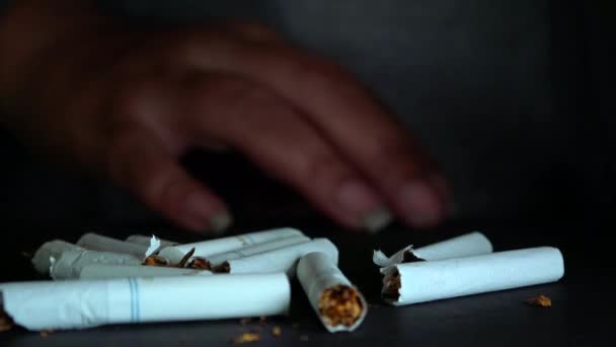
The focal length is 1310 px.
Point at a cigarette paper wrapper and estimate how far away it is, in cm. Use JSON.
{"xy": [471, 275], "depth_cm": 23.1}
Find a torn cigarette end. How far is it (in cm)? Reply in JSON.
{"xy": [340, 305], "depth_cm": 21.6}
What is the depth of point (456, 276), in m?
0.229
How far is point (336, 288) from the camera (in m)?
0.218
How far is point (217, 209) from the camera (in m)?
0.340
